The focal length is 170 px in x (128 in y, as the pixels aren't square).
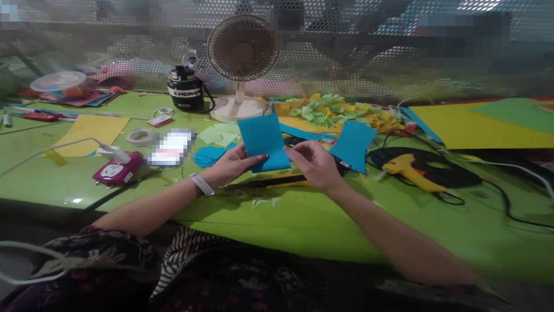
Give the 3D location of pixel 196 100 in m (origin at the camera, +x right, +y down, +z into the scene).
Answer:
(-0.256, -0.238, 0.502)

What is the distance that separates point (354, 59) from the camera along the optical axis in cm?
131.9

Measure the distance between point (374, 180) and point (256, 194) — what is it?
27.7 cm

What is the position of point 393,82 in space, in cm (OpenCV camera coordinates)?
(54.1, -47.0, 95.9)

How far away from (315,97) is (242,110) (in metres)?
0.285

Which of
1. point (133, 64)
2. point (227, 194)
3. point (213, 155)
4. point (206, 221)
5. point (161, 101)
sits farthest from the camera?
point (133, 64)

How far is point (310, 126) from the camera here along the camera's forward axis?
587 mm

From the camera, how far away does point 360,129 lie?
0.564m

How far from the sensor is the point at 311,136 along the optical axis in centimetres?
54.8

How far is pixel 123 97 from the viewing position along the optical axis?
53.1 centimetres

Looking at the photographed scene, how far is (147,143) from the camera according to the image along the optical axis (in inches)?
15.56

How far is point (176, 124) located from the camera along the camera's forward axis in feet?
1.581

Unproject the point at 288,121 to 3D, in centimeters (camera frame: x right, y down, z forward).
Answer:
(3.5, -15.2, 58.9)

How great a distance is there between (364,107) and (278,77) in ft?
1.397

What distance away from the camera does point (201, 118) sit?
1.726ft

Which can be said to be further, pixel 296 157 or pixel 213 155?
pixel 213 155

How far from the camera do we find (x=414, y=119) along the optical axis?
2.267ft

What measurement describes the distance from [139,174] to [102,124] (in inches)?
11.82

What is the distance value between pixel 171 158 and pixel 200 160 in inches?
2.85

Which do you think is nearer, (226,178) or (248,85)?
(226,178)

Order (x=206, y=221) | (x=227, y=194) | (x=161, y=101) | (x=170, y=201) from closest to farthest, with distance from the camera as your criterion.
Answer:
(x=170, y=201) < (x=206, y=221) < (x=227, y=194) < (x=161, y=101)

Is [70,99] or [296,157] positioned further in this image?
[70,99]

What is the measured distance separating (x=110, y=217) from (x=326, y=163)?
0.352 meters
